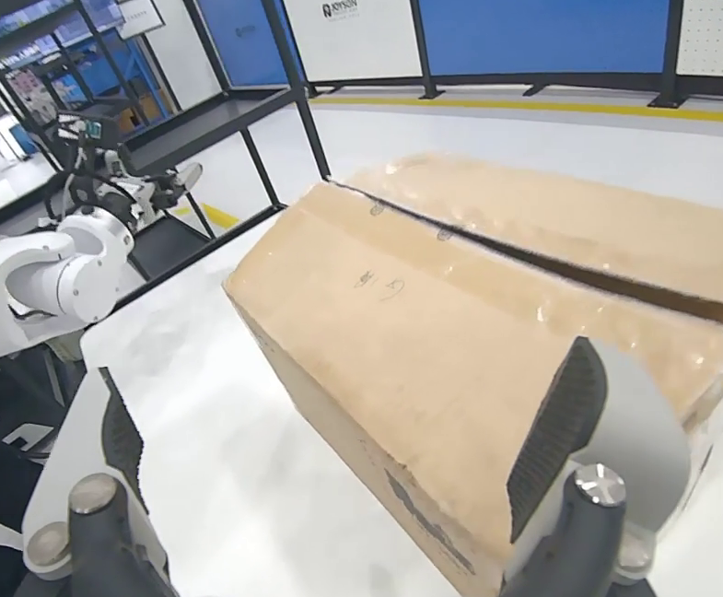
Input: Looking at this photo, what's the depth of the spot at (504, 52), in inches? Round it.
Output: Approximately 104 in
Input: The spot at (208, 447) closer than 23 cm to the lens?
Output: Nope
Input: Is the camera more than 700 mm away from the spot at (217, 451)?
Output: Nope
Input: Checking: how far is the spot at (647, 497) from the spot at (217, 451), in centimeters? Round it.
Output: Approximately 43 cm
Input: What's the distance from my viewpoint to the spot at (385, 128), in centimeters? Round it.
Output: Approximately 279 cm
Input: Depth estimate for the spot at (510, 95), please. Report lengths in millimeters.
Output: Approximately 2665 mm
